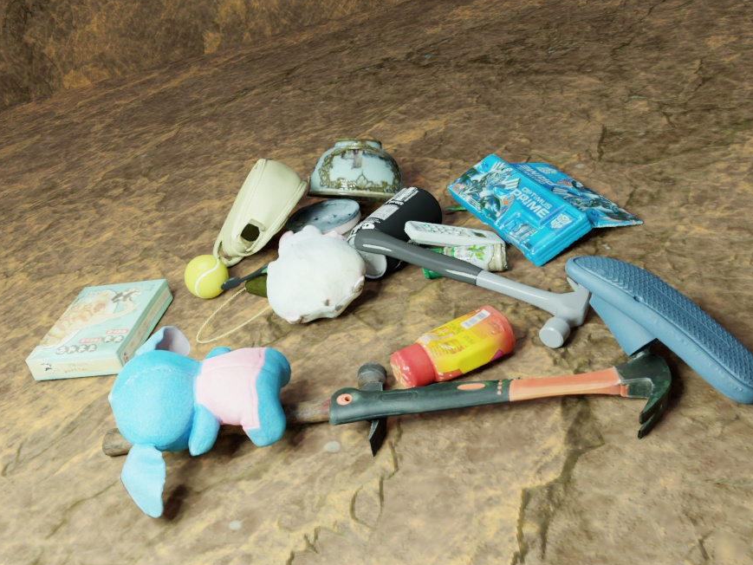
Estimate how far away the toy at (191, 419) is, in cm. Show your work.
Edges: (160, 329), (160, 515)
True size ≈ 19.7 cm
Size in pixels = 515 − 329 = 186 px
Focal length ≈ 800 px
Depth = focal length × true size / size in pixels = 800 × 19.7 / 186 = 84.7 cm
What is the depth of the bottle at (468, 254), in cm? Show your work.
Edges: (422, 270), (507, 263)
True size ≈ 11.3 cm
Size in pixels = √((507 − 422)² + (270 − 263)²) = 85 px
Depth = focal length × true size / size in pixels = 800 × 11.3 / 85 = 106.4 cm
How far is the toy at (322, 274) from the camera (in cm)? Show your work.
Edges: (266, 274), (364, 274)
True size ≈ 13.3 cm
Size in pixels = 364 − 266 = 98 px
Depth = focal length × true size / size in pixels = 800 × 13.3 / 98 = 108.6 cm
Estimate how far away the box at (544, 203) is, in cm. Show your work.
Edges: (448, 186), (640, 223)
True size ≈ 27.6 cm
Size in pixels = √((640 − 448)² + (223 − 186)²) = 196 px
Depth = focal length × true size / size in pixels = 800 × 27.6 / 196 = 112.7 cm
